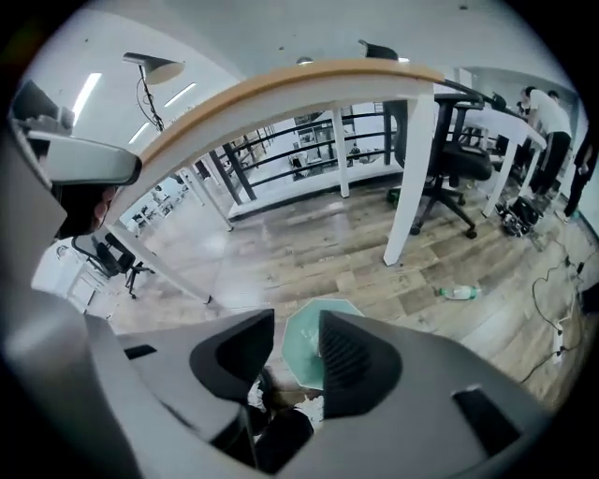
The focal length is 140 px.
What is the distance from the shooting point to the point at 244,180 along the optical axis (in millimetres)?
1163

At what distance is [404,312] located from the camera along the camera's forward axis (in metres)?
0.471

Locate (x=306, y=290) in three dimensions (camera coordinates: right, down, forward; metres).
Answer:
(0.036, 0.250, 0.672)

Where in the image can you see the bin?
(300,360)

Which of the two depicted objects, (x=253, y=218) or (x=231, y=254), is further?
(x=253, y=218)

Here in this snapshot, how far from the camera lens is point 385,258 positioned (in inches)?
25.14

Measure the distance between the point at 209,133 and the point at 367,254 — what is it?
0.797 m

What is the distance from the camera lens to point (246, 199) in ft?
4.620

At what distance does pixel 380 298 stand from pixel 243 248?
0.921 meters

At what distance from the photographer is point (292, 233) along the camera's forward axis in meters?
0.990

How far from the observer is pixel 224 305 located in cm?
71.4

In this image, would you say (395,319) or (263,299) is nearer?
(395,319)

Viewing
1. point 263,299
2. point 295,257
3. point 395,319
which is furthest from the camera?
point 295,257

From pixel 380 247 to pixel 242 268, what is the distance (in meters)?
0.845

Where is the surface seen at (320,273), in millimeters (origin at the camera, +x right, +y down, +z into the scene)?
(110, 176, 717)

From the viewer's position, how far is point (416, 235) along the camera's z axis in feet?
2.293

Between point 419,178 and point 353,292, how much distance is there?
1.702 feet

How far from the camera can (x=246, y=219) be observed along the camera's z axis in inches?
51.33

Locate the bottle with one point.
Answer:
[458, 292]
